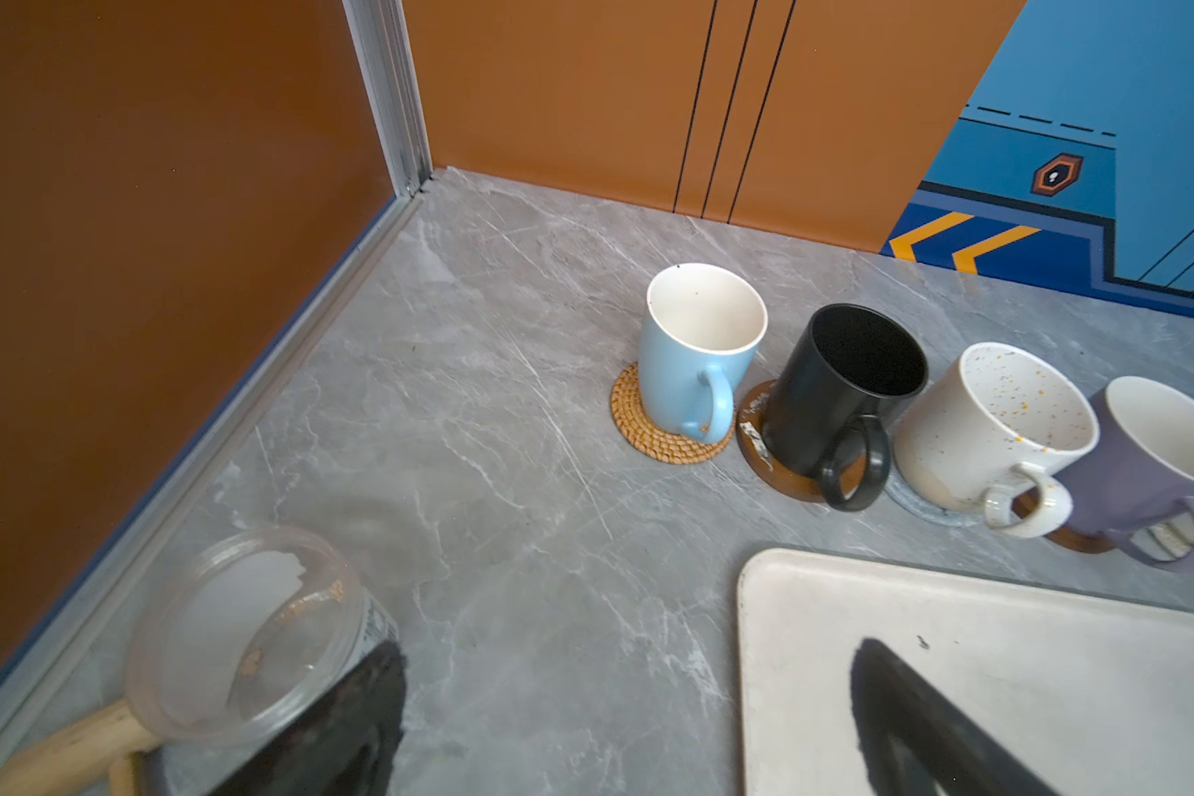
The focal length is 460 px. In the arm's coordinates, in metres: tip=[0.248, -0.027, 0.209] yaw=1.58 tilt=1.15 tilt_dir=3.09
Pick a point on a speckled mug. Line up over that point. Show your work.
Speckled mug: at (1014, 445)
Where the gripper would land: (573, 754)
Gap right in the picture: about 0.261 m
Gap up in the picture: about 0.142 m
Picture right, in the arm's axes = (cos(yaw), sin(yaw)) = (cos(1.58), sin(1.58)) = (-0.009, 1.000)
Picture up, in the arm's axes = (-sin(yaw), cos(yaw)) = (-1.000, -0.009)
Move = gap right * picture right + gap up * picture up = 0.261 * (-0.009, 1.000) + 0.142 * (-1.000, -0.009) = (-0.144, 0.260) m
Target = tip + move = (0.248, -0.027) + (-0.144, 0.260) = (0.104, 0.233) m
Distance to move = sqrt((-0.144)^2 + 0.260^2) = 0.297 m
Already lined up (within 0.02 m)? 0.297 >= 0.02, so no
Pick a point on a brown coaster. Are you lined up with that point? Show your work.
Brown coaster: at (670, 448)
Where the gripper would land: (573, 754)
Gap right in the picture: about 0.064 m
Gap up in the picture: about 0.184 m
Picture right, in the arm's axes = (cos(yaw), sin(yaw)) = (cos(1.58), sin(1.58)) = (-0.009, 1.000)
Picture up, in the arm's axes = (-sin(yaw), cos(yaw)) = (-1.000, -0.009)
Move = gap right * picture right + gap up * picture up = 0.064 * (-0.009, 1.000) + 0.184 * (-1.000, -0.009) = (-0.185, 0.062) m
Target = tip + move = (0.248, -0.027) + (-0.185, 0.062) = (0.063, 0.035) m
Distance to move = sqrt((-0.185)^2 + 0.062^2) = 0.195 m
Lined up (within 0.02 m)? 0.195 >= 0.02, so no
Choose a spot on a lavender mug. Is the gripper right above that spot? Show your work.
Lavender mug: at (1133, 471)
Where the gripper would land: (573, 754)
Gap right in the picture: about 0.355 m
Gap up in the picture: about 0.137 m
Picture right, in the arm's axes = (cos(yaw), sin(yaw)) = (cos(1.58), sin(1.58)) = (-0.009, 1.000)
Picture up, in the arm's axes = (-sin(yaw), cos(yaw)) = (-1.000, -0.009)
Move = gap right * picture right + gap up * picture up = 0.355 * (-0.009, 1.000) + 0.137 * (-1.000, -0.009) = (-0.140, 0.354) m
Target = tip + move = (0.248, -0.027) + (-0.140, 0.354) = (0.108, 0.327) m
Distance to move = sqrt((-0.140)^2 + 0.354^2) = 0.381 m
Lined up (within 0.02 m)? 0.381 >= 0.02, so no
